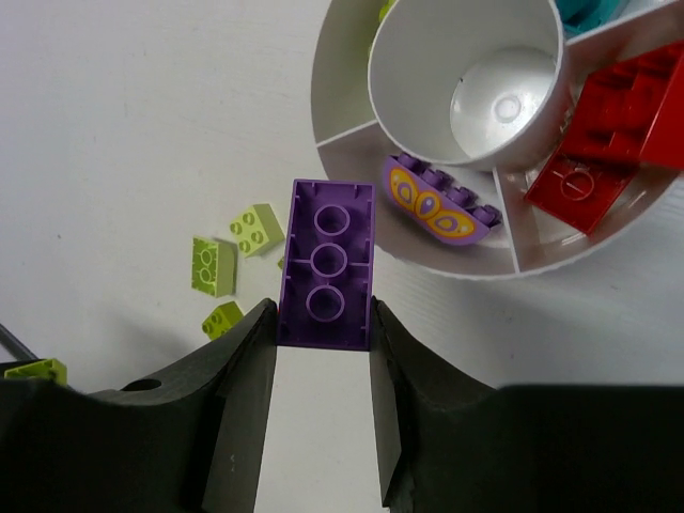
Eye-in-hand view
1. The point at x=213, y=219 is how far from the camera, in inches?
14.6 inches
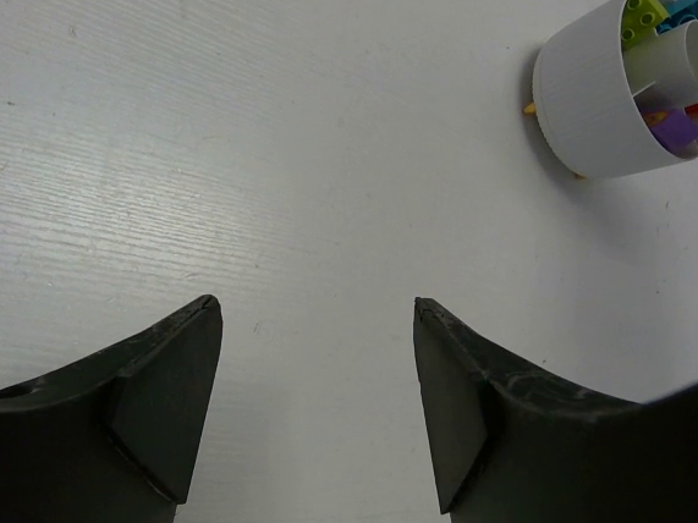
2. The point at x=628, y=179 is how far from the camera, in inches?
20.7 inches
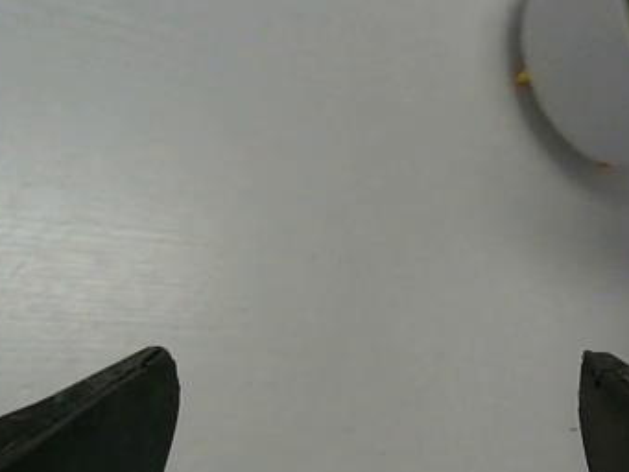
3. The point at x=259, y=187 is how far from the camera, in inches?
14.2 inches
